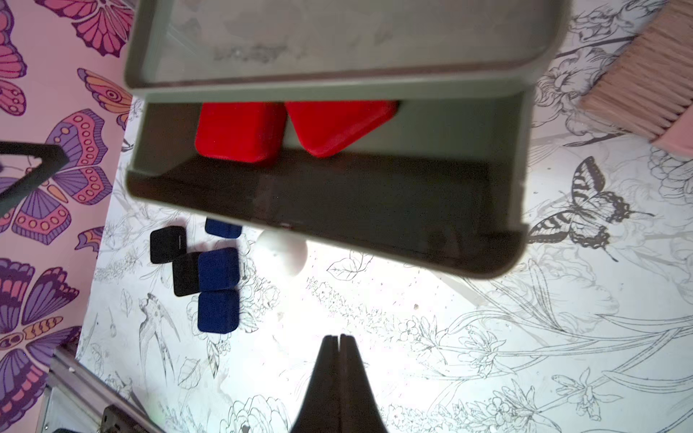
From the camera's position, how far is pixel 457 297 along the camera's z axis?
0.256m

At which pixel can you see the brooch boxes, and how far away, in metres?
[219,267], 0.349 metres

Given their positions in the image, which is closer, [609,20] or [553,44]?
[553,44]

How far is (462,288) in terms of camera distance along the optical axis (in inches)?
10.05

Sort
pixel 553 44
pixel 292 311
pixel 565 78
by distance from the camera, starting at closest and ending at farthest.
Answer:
pixel 553 44, pixel 565 78, pixel 292 311

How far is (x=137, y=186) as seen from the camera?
0.148m

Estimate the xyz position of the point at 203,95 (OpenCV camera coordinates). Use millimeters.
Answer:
(-64, -52, 115)

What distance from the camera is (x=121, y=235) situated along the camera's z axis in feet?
1.569

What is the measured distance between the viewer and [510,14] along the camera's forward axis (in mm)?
72

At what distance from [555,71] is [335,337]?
1.049ft

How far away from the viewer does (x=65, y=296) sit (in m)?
0.527

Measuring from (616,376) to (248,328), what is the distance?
393 mm

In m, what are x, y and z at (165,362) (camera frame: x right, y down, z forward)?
(-0.288, 0.231, 0.401)

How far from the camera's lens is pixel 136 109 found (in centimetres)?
49.9

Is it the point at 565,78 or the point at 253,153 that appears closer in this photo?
the point at 253,153

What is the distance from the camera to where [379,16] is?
89 millimetres

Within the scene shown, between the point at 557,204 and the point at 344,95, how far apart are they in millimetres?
253

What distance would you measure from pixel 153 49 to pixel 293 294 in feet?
0.885
